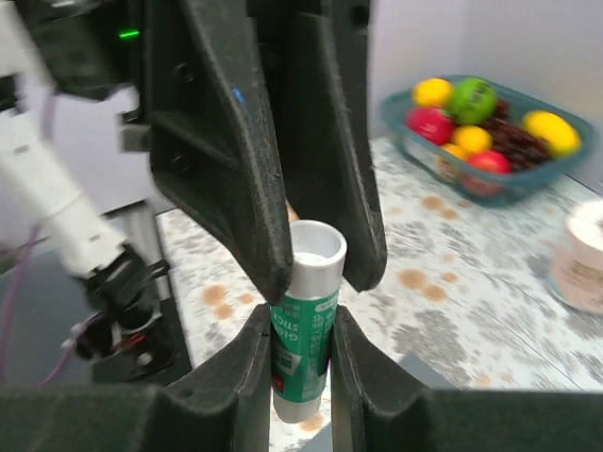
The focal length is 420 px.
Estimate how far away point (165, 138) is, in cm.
13.7
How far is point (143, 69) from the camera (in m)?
0.137
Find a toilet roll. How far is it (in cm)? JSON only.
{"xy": [600, 261], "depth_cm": 48.2}
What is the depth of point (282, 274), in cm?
9.8
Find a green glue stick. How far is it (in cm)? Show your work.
Pixel: (302, 319)
Opposite edges: (271, 317), (332, 326)
Apparent size = √((332 − 271)² + (326 − 317)²) = 62 px
Physical size ≈ 1.8 cm
Distance = focal length × physical size ÷ apparent size = 420 × 1.8 ÷ 62 = 12.2 cm
